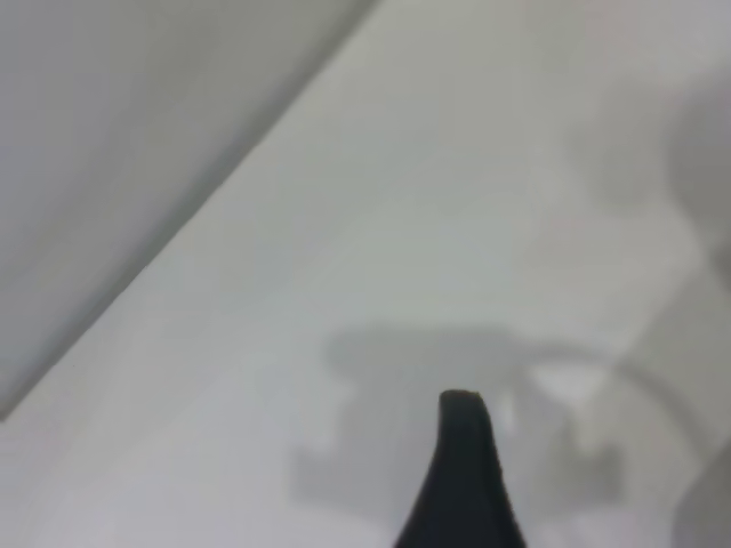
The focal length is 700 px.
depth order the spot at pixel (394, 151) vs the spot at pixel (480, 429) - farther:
The spot at pixel (394, 151)
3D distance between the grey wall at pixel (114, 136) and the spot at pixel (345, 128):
127 mm
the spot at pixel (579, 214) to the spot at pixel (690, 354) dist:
92 mm
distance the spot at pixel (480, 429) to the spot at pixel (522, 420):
268 mm
